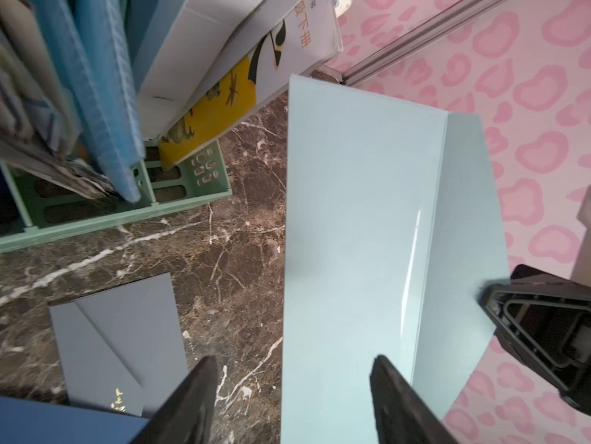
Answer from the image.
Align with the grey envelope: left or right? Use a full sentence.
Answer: Relative to the gripper, the grey envelope is on the left.
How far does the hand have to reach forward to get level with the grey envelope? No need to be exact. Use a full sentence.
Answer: The remaining forward travel before the fingers are even with the grey envelope is 127 mm.
